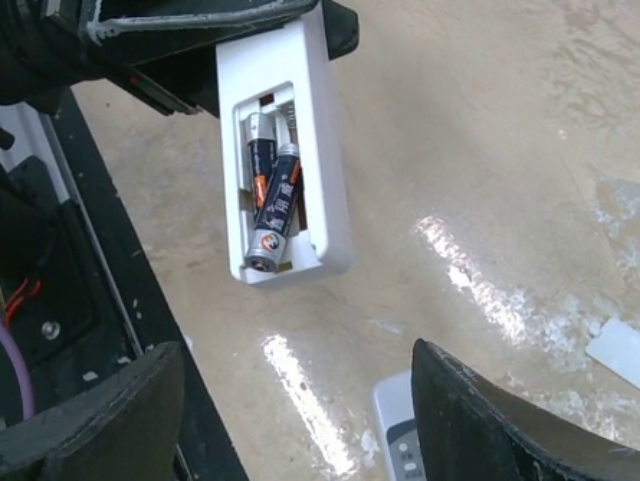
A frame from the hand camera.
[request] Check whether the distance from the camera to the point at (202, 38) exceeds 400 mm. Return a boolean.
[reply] False
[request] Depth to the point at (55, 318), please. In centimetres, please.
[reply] Approx. 41.4 cm
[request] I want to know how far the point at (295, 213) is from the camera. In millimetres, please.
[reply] Approx. 173 mm
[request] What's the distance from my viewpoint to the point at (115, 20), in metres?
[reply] Approx. 0.195 m
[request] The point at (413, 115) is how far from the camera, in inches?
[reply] Approx. 15.5 in
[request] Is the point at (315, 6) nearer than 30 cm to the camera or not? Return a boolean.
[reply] True
